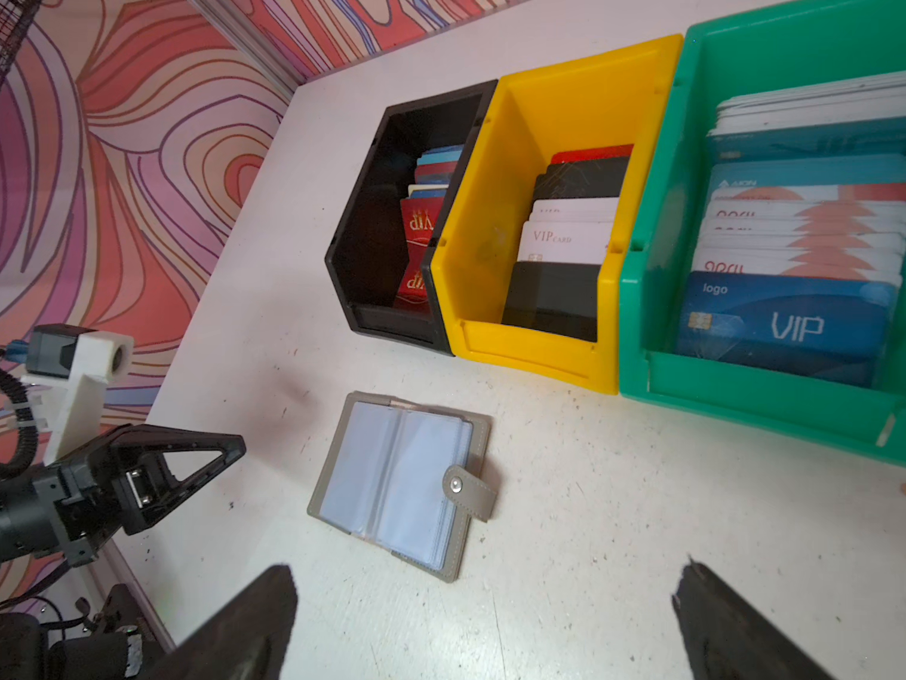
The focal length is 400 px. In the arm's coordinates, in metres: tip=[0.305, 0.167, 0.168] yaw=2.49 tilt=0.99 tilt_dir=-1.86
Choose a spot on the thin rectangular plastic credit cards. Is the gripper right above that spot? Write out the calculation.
Thin rectangular plastic credit cards: pixel (784, 329)
Going straight down, the gripper lands at: (628, 570)
Error right in the image ≈ 0.098 m
Error up in the image ≈ 0.107 m
Image right, in the arm's axes = (cos(yaw), sin(yaw)) = (cos(2.49), sin(2.49)) = (-0.795, 0.606)
Image up, in the arm's axes = (-sin(yaw), cos(yaw)) = (-0.606, -0.795)
Move = error right × image right + error up × image up = 0.098 × (-0.795, 0.606) + 0.107 × (-0.606, -0.795) = (-0.143, -0.026) m
Target = tip + move = (0.305, 0.167) + (-0.143, -0.026) = (0.162, 0.141) m
Length of the move = √((-0.143)² + (-0.026)²) = 0.145 m
Lined up (within 0.02 m)? 0.145 ≥ 0.02, so no
